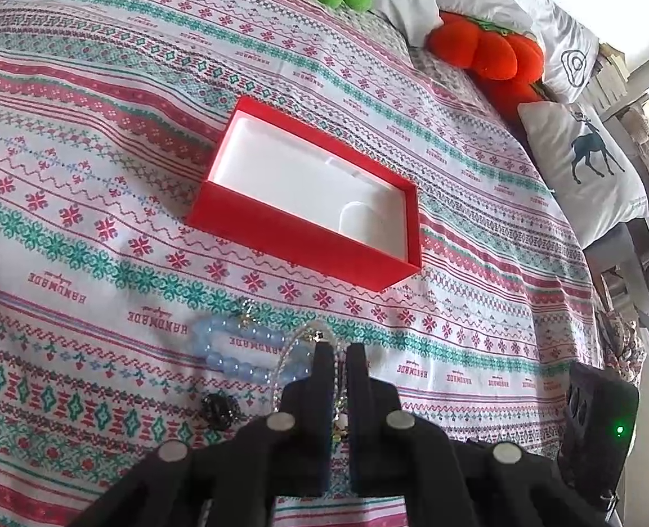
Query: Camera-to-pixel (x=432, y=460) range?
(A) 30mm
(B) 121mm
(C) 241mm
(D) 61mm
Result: (D) 61mm
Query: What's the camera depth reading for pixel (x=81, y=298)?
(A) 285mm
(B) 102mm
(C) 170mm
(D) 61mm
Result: (C) 170mm
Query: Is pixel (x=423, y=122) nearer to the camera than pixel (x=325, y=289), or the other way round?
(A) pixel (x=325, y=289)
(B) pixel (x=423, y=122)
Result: (A) pixel (x=325, y=289)
